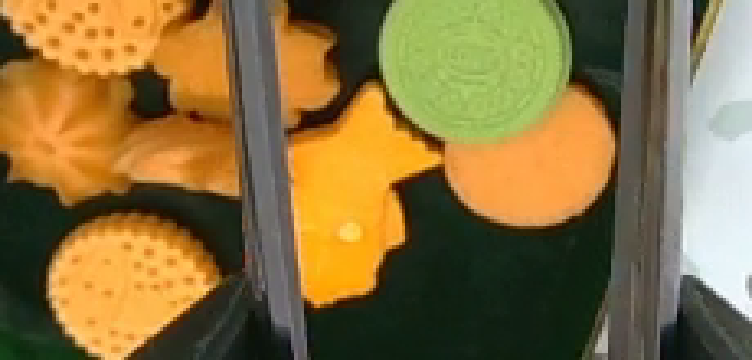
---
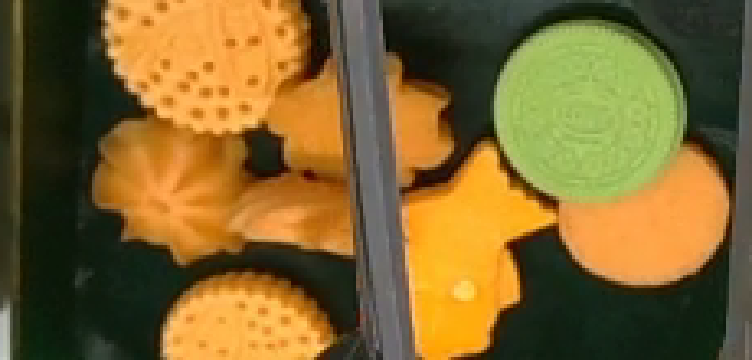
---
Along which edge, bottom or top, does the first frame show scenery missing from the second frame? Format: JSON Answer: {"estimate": "bottom"}
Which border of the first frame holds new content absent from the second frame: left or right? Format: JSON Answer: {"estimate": "right"}
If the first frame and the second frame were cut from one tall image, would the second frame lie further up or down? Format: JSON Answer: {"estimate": "up"}
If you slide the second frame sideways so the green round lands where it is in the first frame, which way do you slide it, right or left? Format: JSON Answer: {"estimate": "left"}
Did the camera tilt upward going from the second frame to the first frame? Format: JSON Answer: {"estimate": "no"}
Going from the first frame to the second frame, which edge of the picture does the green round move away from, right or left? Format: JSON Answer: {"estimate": "left"}
